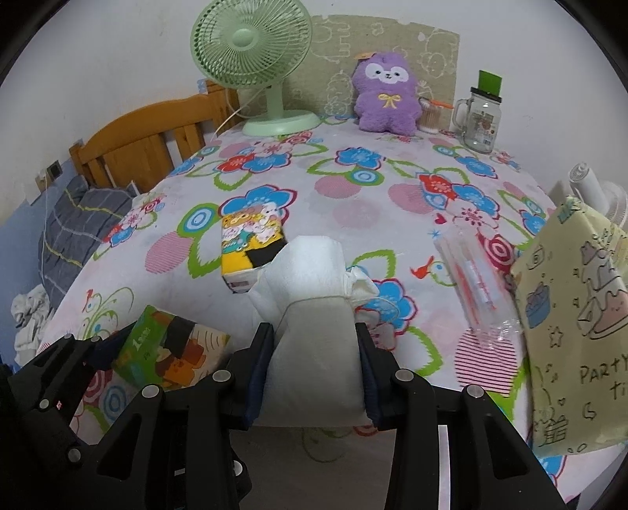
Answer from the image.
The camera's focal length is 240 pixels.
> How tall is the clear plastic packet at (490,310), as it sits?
23 millimetres
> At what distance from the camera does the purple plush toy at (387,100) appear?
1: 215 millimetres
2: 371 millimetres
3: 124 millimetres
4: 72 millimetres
2: 371 millimetres
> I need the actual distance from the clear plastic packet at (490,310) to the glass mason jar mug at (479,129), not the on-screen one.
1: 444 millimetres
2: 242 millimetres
1: 444 millimetres
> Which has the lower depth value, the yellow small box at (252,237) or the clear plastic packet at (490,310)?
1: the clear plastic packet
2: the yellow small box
1: the clear plastic packet
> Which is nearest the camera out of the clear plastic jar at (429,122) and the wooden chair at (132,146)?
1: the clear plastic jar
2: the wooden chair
1: the clear plastic jar
